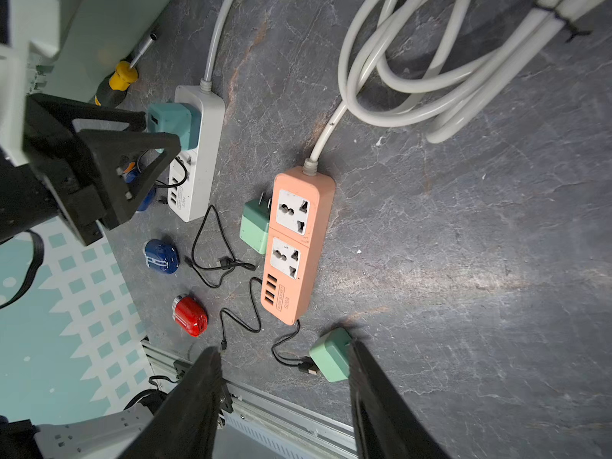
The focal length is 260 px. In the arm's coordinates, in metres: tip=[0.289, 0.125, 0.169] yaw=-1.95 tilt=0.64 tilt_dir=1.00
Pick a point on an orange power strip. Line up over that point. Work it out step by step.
Orange power strip: pixel (301, 193)
Where the gripper would land: (396, 231)
Error right in the image ≈ -0.076 m
Error up in the image ≈ 0.025 m
Image right, in the arm's axes = (cos(yaw), sin(yaw)) = (cos(-1.95), sin(-1.95)) = (-0.370, -0.929)
Image up, in the arm's axes = (-sin(yaw), cos(yaw)) = (0.929, -0.370)
Move = error right × image right + error up × image up = -0.076 × (-0.370, -0.929) + 0.025 × (0.929, -0.370) = (0.051, 0.061) m
Goal = tip + move = (0.289, 0.125) + (0.051, 0.061) = (0.340, 0.186) m
Length of the move = √(0.051² + 0.061²) = 0.080 m
Lined up before the move (within 0.02 m)? 0.080 ≥ 0.02, so no
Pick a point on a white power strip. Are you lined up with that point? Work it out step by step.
White power strip: pixel (189, 196)
Where the gripper would land: (396, 231)
Error right in the image ≈ -0.246 m
Error up in the image ≈ -0.006 m (measured parallel to the ground, though from here the point appears above the landing spot)
Image right, in the arm's axes = (cos(yaw), sin(yaw)) = (cos(-1.95), sin(-1.95)) = (-0.370, -0.929)
Image up, in the arm's axes = (-sin(yaw), cos(yaw)) = (0.929, -0.370)
Move = error right × image right + error up × image up = -0.246 × (-0.370, -0.929) + (-0.006) × (0.929, -0.370) = (0.085, 0.231) m
Goal = tip + move = (0.289, 0.125) + (0.085, 0.231) = (0.374, 0.356) m
Length of the move = √(0.085² + 0.231²) = 0.246 m
Lined up (within 0.02 m)? 0.246 ≥ 0.02, so no
